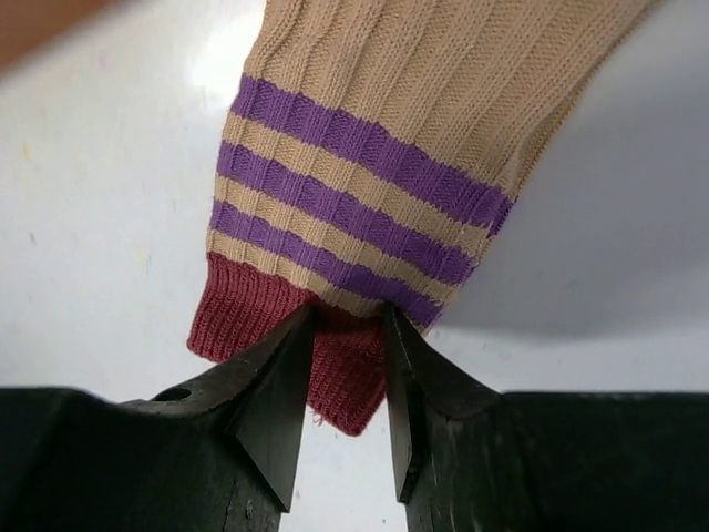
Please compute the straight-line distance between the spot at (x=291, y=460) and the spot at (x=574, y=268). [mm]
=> About 98 millimeters apart.
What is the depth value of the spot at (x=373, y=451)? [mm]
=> Roughly 200 millimeters from the viewpoint.
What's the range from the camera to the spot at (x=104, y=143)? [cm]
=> Approximately 15.3 centimeters.
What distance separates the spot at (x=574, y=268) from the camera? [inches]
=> Close to 5.1 inches.
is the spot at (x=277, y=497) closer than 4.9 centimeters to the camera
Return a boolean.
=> false
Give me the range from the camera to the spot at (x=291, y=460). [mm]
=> About 119 millimeters from the camera.
